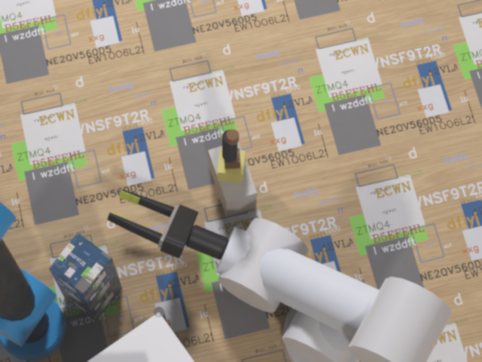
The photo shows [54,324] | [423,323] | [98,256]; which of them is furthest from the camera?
[54,324]

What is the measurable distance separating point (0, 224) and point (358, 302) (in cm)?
58.3

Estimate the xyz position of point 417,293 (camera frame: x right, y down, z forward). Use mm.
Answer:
(256, 163, 1797)

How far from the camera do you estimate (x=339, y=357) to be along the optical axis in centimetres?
197.2

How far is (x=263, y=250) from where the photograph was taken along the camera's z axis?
204.6 centimetres

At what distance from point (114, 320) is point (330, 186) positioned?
1.480ft

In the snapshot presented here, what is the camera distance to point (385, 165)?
2.227 m

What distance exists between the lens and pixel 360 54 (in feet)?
7.539

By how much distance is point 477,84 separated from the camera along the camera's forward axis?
7.482ft

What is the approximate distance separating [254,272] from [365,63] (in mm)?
495

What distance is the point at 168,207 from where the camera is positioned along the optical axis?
2.122m

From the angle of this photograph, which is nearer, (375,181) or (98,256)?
(98,256)

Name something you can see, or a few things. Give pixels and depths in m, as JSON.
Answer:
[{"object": "cylinder", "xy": [228, 149], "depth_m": 2.004}]

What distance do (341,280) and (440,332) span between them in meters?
0.181

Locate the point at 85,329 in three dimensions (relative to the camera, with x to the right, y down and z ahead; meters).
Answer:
(-0.267, 0.254, 2.125)

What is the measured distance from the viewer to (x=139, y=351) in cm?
185.2

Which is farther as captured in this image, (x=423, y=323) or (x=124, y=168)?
(x=124, y=168)

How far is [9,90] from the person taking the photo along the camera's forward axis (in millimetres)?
2269
